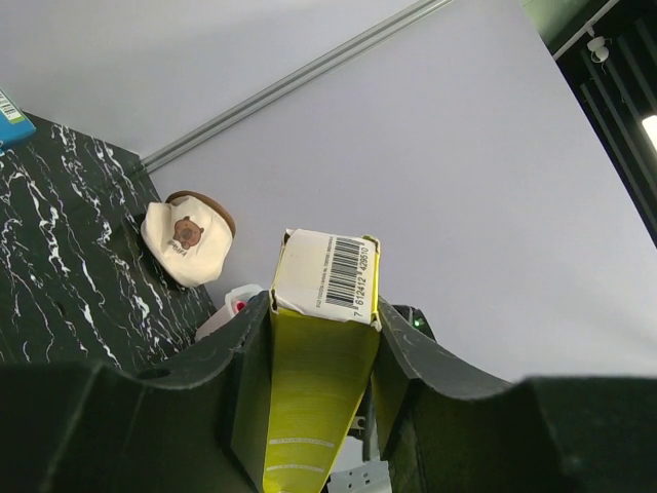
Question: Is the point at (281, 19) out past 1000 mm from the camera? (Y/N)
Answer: N

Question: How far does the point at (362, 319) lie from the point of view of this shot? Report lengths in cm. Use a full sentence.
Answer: From the lens, the point at (362, 319) is about 11.4 cm away.

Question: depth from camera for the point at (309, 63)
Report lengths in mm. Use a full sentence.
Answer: In this image, the depth of the point at (309, 63) is roughly 921 mm.

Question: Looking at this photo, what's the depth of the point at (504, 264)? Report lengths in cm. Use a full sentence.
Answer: The point at (504, 264) lies at roughly 90.6 cm from the camera.

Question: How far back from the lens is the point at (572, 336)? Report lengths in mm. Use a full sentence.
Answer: The z-distance from the camera to the point at (572, 336) is 893 mm.

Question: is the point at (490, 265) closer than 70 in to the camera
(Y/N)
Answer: Y

